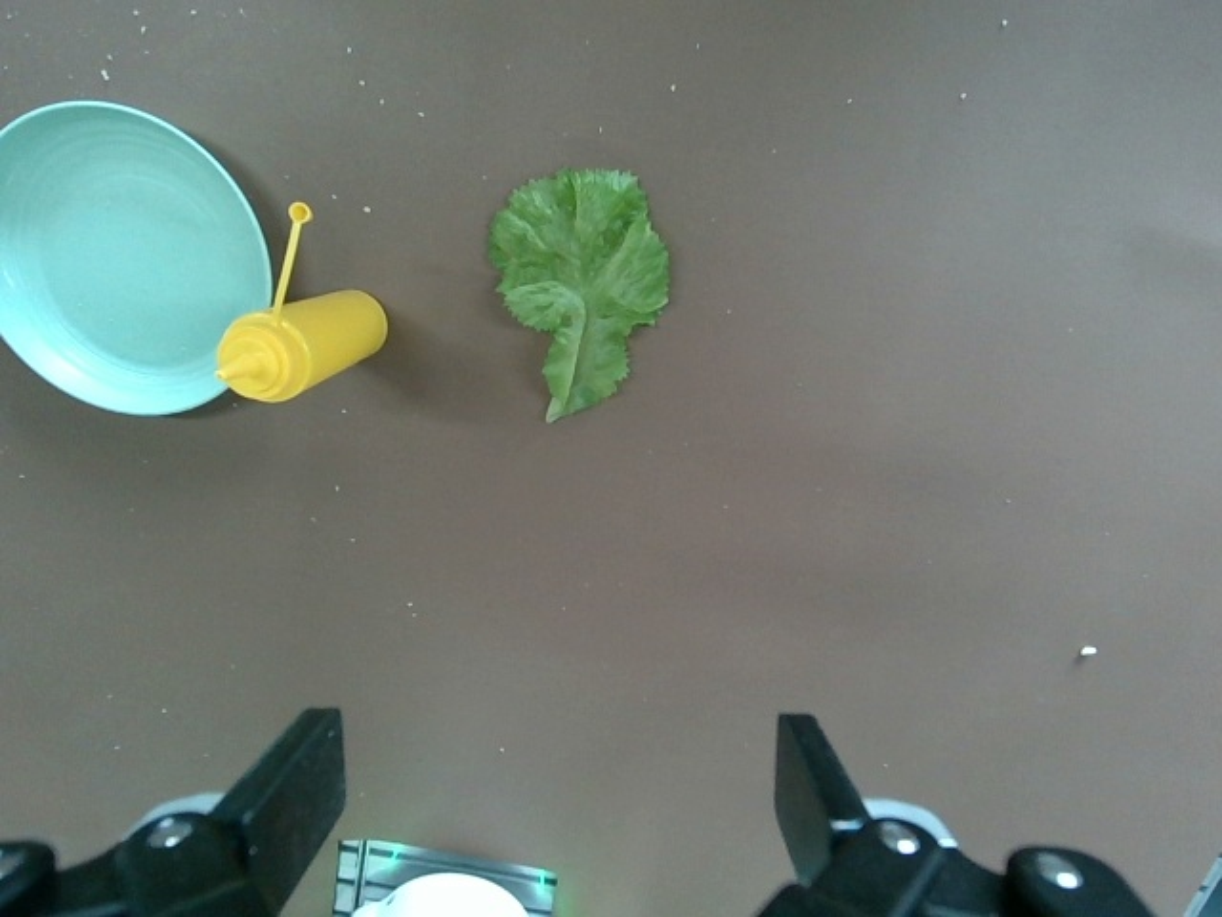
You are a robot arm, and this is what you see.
How about the green lettuce leaf at (579,283), does it exceed 20 cm across? Answer yes or no.
No.
Given the mint-green plate at (115,249) and the yellow squeeze bottle at (306,346), return the one closer to the camera.
The yellow squeeze bottle.
